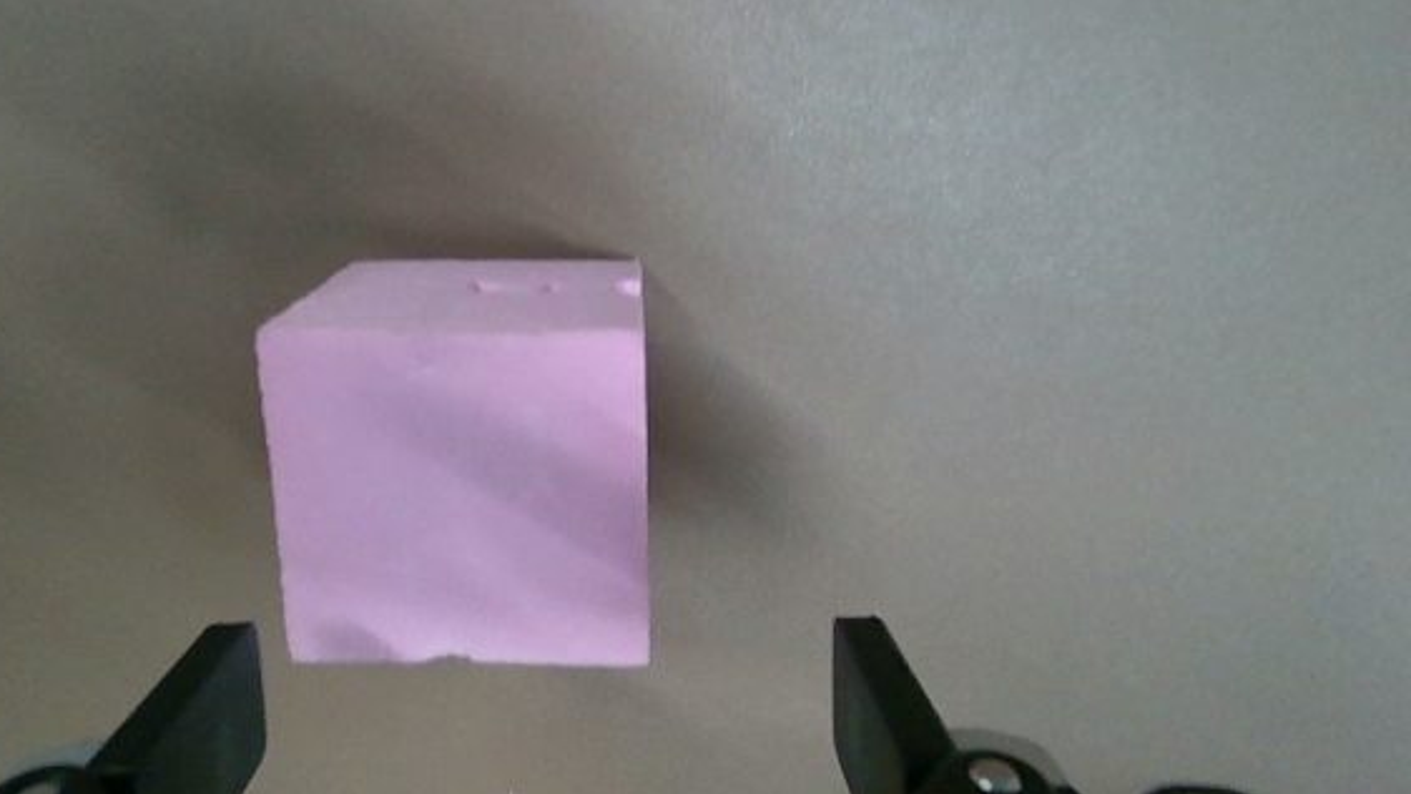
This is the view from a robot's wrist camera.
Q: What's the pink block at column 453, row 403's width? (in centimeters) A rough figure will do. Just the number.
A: 6
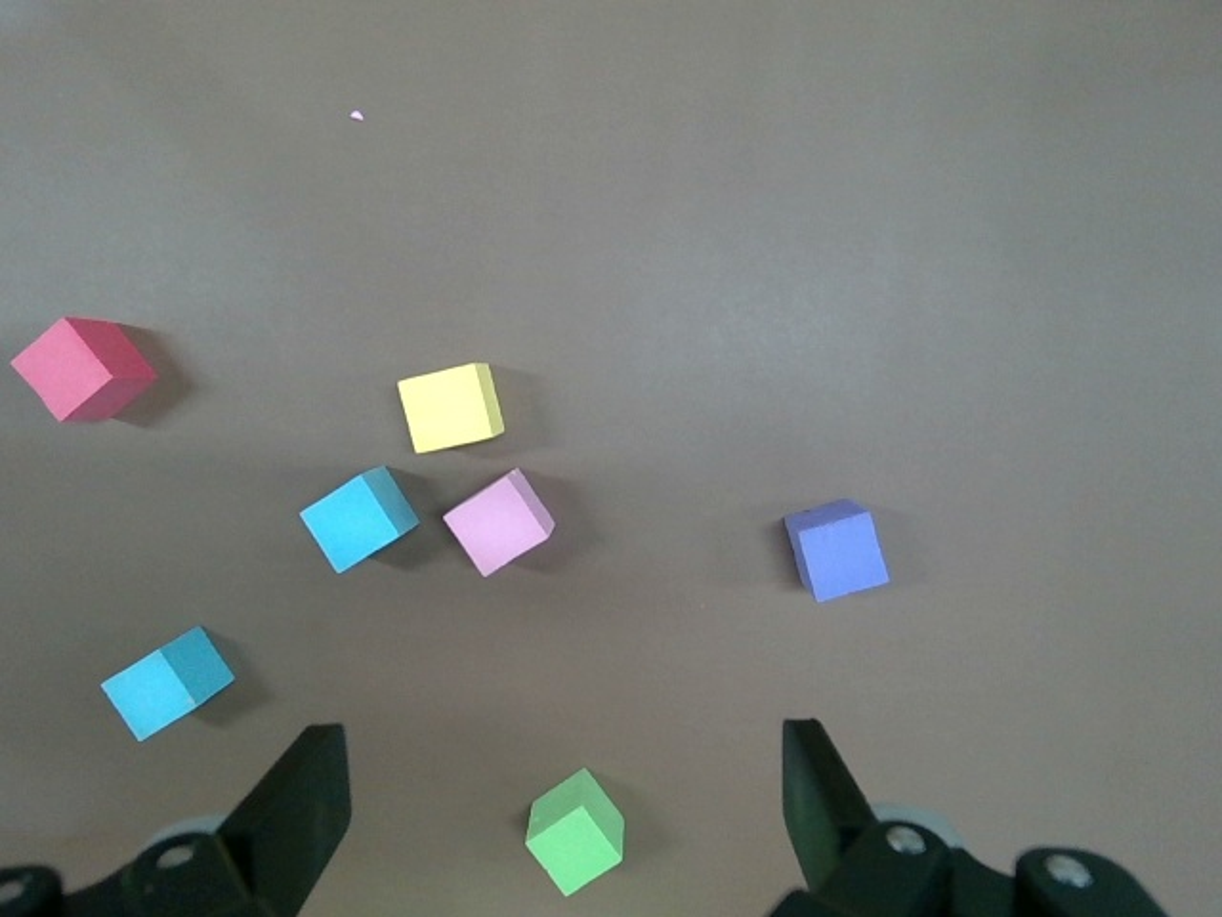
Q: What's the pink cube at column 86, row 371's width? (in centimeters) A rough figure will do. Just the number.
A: 8
